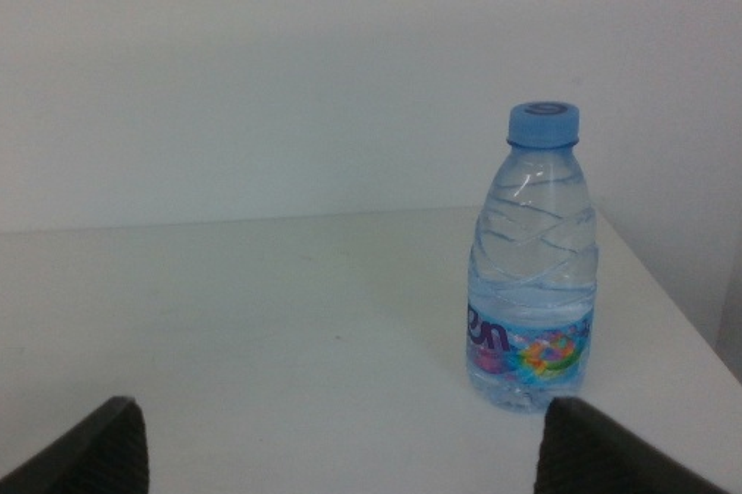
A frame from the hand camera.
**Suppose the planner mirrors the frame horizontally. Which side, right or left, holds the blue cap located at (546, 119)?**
Left.

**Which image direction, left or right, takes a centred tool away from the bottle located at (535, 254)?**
Left.

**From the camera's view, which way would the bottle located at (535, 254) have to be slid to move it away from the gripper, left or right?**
Right.

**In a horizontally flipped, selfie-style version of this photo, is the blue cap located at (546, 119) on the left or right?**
Left.

